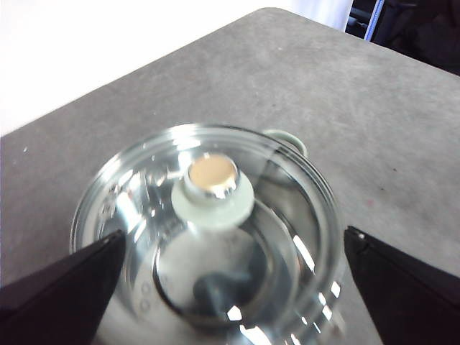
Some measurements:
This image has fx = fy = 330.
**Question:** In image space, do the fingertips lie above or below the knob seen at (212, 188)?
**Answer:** below

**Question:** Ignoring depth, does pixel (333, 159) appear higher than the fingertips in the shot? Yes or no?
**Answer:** yes

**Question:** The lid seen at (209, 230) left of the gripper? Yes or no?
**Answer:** yes

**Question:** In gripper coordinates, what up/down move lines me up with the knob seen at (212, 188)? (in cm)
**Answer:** 3 cm down

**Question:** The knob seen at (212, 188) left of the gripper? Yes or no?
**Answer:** yes

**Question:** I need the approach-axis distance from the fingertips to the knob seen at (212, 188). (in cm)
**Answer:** ~12 cm

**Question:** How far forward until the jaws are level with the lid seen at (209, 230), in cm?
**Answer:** ~11 cm

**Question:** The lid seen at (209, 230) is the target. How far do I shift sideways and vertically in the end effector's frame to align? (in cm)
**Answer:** 2 cm left; 6 cm down

